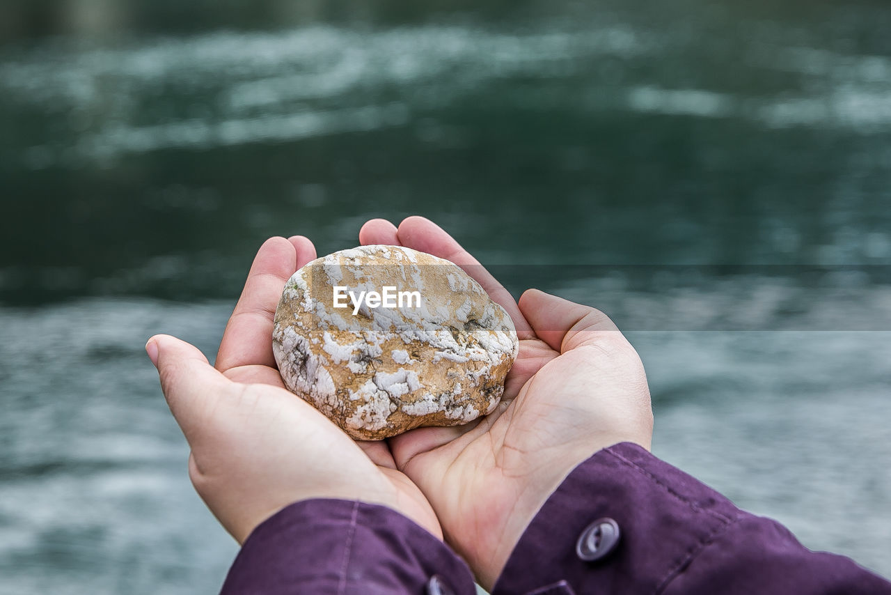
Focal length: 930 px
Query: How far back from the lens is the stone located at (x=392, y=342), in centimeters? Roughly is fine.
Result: Approximately 37 cm.
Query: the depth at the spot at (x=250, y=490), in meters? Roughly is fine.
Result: Approximately 0.31 m.
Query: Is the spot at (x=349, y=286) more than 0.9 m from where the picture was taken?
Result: No.
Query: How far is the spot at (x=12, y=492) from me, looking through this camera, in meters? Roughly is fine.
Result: Approximately 0.47 m.
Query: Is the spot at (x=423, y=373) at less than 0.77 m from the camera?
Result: Yes.
